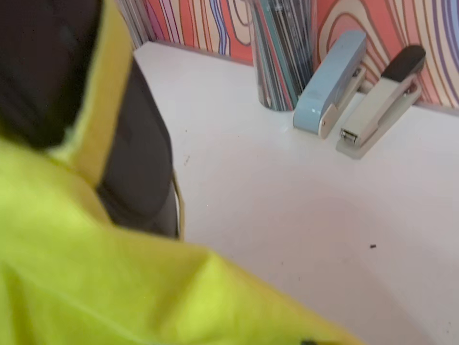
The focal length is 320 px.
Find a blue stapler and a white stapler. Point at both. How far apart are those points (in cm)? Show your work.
Blue stapler: at (330, 82), depth ≈ 40.1 cm
White stapler: at (380, 103), depth ≈ 38.1 cm
Difference across the image ≈ 6.1 cm
Depth difference = 40.1 - 38.1 = 2.0 cm
Straight-line distance = √(difference across the image² + depth difference²) = √(6.1² + 2.0²) = 6.4 cm
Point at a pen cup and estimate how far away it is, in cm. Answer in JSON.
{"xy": [283, 22], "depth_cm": 37.6}
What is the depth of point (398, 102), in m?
0.404
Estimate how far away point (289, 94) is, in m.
0.443
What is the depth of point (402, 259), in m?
0.305
